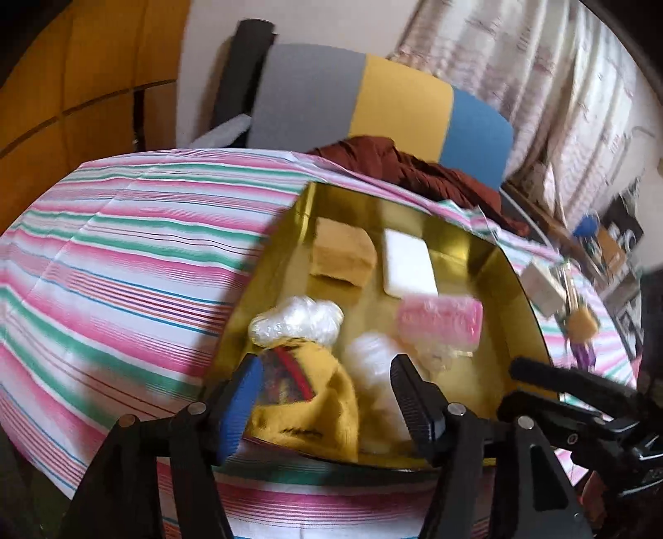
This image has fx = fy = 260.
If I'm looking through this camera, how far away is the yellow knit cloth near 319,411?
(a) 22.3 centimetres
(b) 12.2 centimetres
b
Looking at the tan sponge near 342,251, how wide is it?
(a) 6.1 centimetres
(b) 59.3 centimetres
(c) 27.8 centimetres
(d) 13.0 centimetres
a
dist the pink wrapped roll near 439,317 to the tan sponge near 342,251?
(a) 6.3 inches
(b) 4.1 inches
b
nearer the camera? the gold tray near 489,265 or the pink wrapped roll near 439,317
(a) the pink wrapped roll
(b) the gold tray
a
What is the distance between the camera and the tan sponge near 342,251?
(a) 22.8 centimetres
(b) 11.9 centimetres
a
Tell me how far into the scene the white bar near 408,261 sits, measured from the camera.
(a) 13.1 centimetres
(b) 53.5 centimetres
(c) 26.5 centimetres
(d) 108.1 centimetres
c
